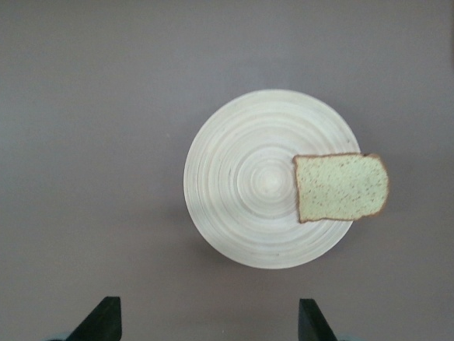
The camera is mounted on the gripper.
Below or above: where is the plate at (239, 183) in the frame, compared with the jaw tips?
In the frame, the plate at (239, 183) is above the jaw tips.
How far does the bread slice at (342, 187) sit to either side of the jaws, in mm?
Something like 189 mm to the right.
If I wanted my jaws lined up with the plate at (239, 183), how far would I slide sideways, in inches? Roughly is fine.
Best guess: 1 in to the right.
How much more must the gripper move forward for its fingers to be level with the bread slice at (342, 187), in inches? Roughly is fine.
13 in along the approach axis.
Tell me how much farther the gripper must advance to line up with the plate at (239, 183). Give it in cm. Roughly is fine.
Looks like 37 cm.
